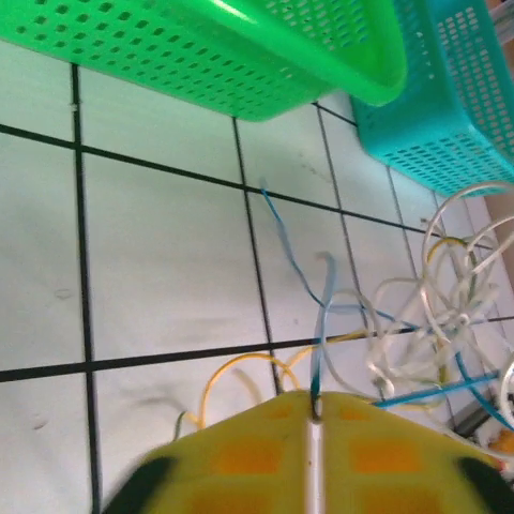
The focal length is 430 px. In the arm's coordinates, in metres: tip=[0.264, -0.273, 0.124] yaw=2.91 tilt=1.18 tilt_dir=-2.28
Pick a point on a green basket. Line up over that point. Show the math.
Green basket: at (250, 59)
Where the gripper would land: (91, 444)
Offset right in the picture ≈ 0.004 m
Offset up in the picture ≈ 0.165 m
Picture right, in the arm's axes = (cos(yaw), sin(yaw)) = (cos(2.91), sin(2.91)) = (-0.973, 0.230)
Picture up, in the arm's axes = (-sin(yaw), cos(yaw)) = (-0.230, -0.973)
Move = offset right × picture right + offset up × picture up = 0.004 × (-0.973, 0.230) + 0.165 × (-0.230, -0.973) = (-0.042, -0.160) m
Target = tip + move = (0.264, -0.273) + (-0.042, -0.160) = (0.222, -0.433) m
Length of the move = √((-0.042)² + (-0.160)²) = 0.165 m
Lined up already (within 0.02 m)? 0.165 ≥ 0.02, so no
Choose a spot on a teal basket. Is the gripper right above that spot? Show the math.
Teal basket: at (454, 133)
Where the gripper would land: (91, 444)
Offset right in the picture ≈ 0.186 m
Offset up in the picture ≈ 0.234 m
Picture right, in the arm's axes = (cos(yaw), sin(yaw)) = (cos(2.91), sin(2.91)) = (-0.973, 0.230)
Picture up, in the arm's axes = (-sin(yaw), cos(yaw)) = (-0.230, -0.973)
Move = offset right × picture right + offset up × picture up = 0.186 × (-0.973, 0.230) + 0.234 × (-0.230, -0.973) = (-0.235, -0.185) m
Target = tip + move = (0.264, -0.273) + (-0.235, -0.185) = (0.029, -0.458) m
Length of the move = √((-0.235)² + (-0.185)²) = 0.299 m
Lined up (within 0.02 m)? 0.299 ≥ 0.02, so no
